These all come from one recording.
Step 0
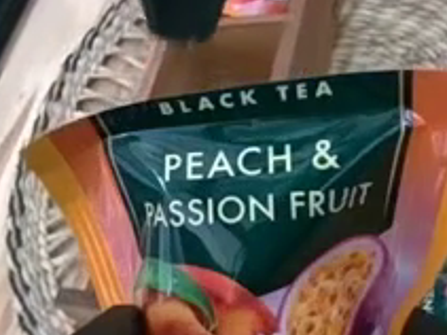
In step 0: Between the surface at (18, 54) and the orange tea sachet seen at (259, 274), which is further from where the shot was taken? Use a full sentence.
In terms of distance to the camera, between the orange tea sachet seen at (259, 274) and the surface at (18, 54) the larger belongs to the surface at (18, 54).

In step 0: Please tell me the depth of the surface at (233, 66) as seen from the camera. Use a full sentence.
Along the camera's viewing axis, the surface at (233, 66) is 37.2 cm out.

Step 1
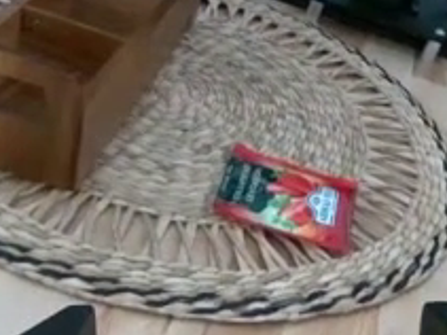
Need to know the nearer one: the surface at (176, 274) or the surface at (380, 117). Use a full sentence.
Between the surface at (176, 274) and the surface at (380, 117), the lens is nearest to the surface at (176, 274).

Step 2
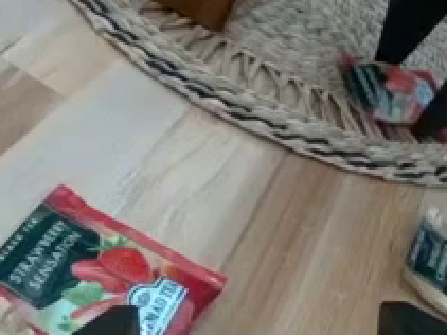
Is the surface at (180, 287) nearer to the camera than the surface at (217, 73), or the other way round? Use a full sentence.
Depth-wise, of the surface at (217, 73) and the surface at (180, 287), the nearer is the surface at (180, 287).

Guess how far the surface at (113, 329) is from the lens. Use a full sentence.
The surface at (113, 329) lies at roughly 9.2 cm from the camera.

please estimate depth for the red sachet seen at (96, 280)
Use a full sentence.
From the lens, the red sachet seen at (96, 280) is about 24.6 cm away.

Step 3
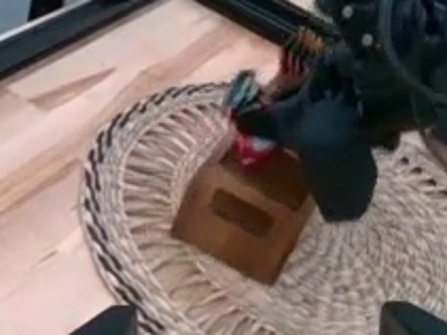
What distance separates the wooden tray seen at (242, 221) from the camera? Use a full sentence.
In camera coordinates, the wooden tray seen at (242, 221) has a depth of 44.2 cm.

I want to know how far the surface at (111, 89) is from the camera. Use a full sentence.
The range from the camera to the surface at (111, 89) is 58.7 cm.

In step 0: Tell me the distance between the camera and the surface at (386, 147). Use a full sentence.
The scene depth at the surface at (386, 147) is 9.1 cm.

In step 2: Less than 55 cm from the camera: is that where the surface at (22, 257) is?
yep

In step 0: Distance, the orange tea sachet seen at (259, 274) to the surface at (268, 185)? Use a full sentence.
The distance of the orange tea sachet seen at (259, 274) from the surface at (268, 185) is about 1.2 cm.

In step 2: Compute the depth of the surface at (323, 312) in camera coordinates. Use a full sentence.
From the lens, the surface at (323, 312) is about 28.8 cm away.

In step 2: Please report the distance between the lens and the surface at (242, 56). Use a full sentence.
The z-distance from the camera to the surface at (242, 56) is 39.9 cm.

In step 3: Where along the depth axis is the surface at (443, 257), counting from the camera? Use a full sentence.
Along the camera's viewing axis, the surface at (443, 257) is 54.9 cm out.

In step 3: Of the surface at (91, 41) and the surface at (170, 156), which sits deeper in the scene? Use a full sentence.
As for the surface at (91, 41) and the surface at (170, 156), the farther away is the surface at (91, 41).

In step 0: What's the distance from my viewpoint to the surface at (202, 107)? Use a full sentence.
The scene depth at the surface at (202, 107) is 9.3 cm.

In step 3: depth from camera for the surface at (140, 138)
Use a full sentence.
From where the picture was taken, the surface at (140, 138) is about 53.8 cm away.

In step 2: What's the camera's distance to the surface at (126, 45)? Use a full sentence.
Relative to the camera, the surface at (126, 45) sits at a depth of 36.1 cm.

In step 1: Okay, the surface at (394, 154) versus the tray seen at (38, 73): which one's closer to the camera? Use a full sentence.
Weighing the surface at (394, 154) against the tray seen at (38, 73) for camera distance, the nearer is the tray seen at (38, 73).

